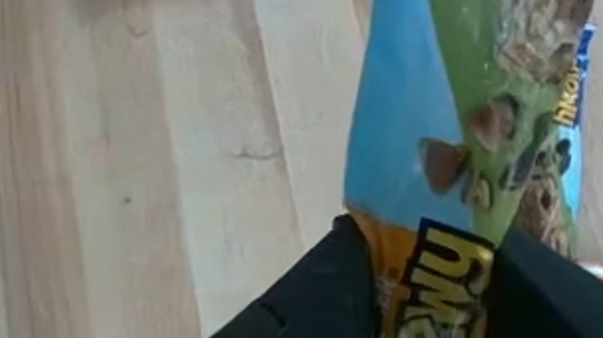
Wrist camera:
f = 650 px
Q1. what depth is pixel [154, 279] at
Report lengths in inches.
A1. Its depth is about 10.9 in.

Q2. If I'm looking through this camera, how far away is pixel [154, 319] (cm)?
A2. Close to 27.2 cm.

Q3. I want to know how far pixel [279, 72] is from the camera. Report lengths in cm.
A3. Depth: 29.2 cm.

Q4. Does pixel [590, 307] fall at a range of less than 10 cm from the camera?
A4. Yes.

